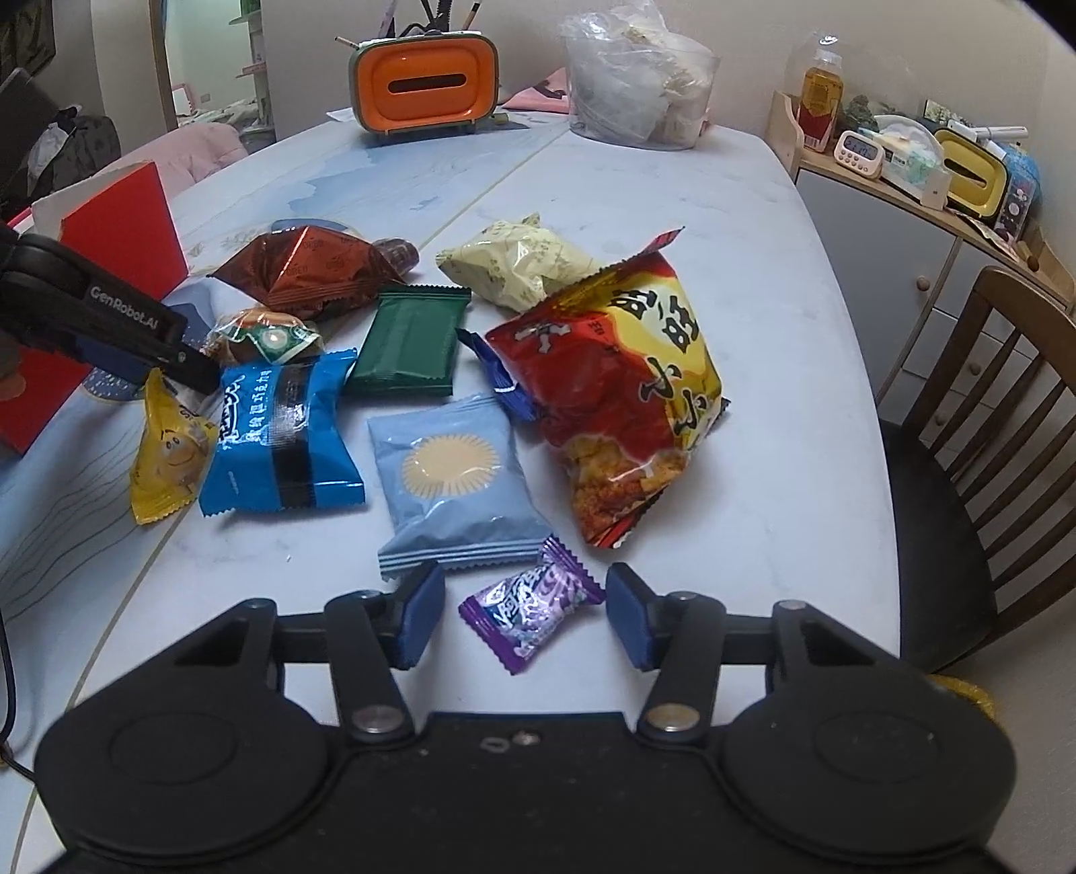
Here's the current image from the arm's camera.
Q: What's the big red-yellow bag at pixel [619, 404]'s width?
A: 6.9 cm
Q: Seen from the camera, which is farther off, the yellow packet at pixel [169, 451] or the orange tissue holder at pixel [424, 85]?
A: The orange tissue holder
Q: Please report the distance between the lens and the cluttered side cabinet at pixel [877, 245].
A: 56.1 cm
